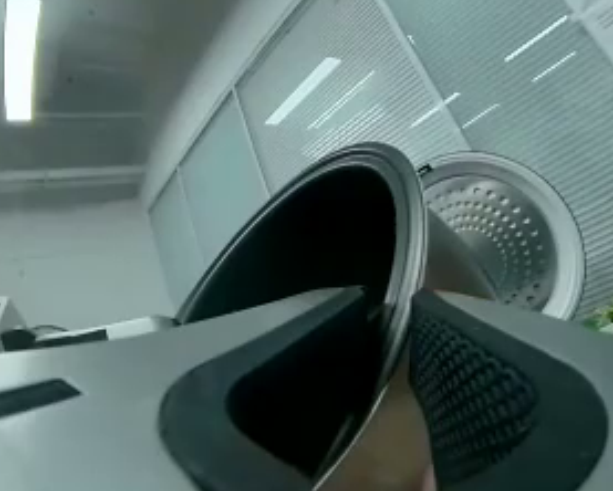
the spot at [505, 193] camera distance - 13in.
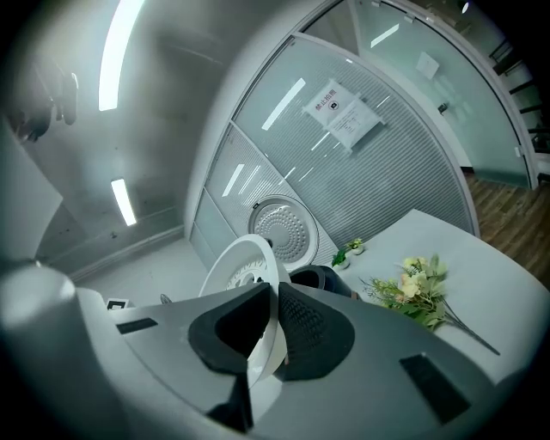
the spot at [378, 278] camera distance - 14in.
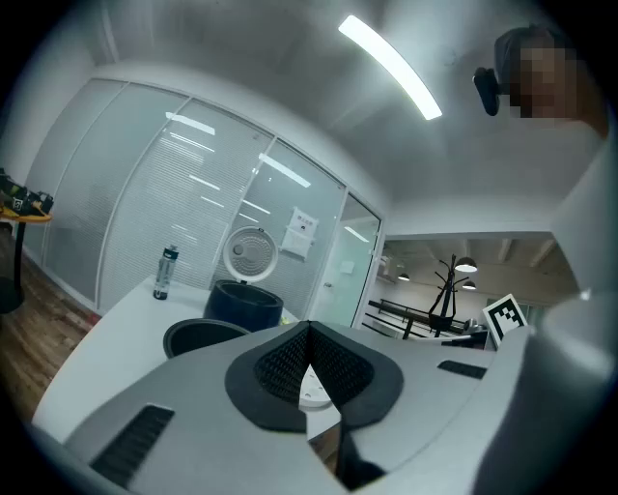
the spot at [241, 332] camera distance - 14in.
